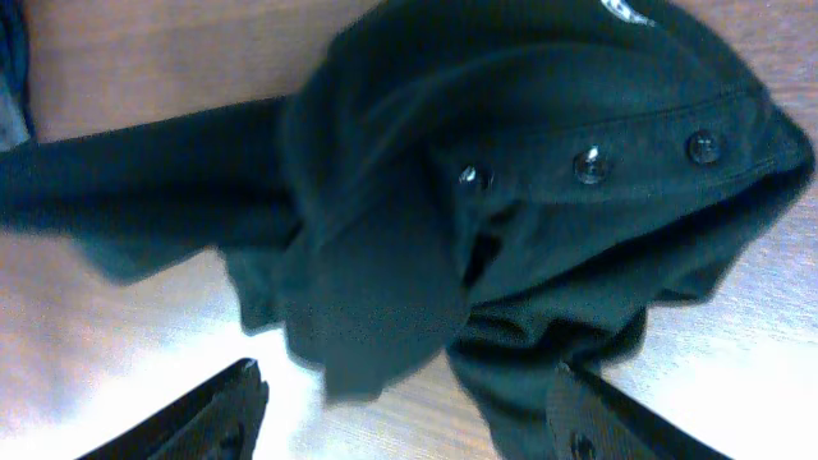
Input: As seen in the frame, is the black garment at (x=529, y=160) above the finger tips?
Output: yes
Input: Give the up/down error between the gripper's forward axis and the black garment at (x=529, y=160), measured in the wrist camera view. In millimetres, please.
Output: 28 mm up
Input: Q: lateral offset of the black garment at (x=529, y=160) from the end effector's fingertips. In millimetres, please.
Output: 49 mm right
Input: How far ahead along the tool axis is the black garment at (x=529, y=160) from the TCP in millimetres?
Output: 89 mm
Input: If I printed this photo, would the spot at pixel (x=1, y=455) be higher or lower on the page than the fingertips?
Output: lower
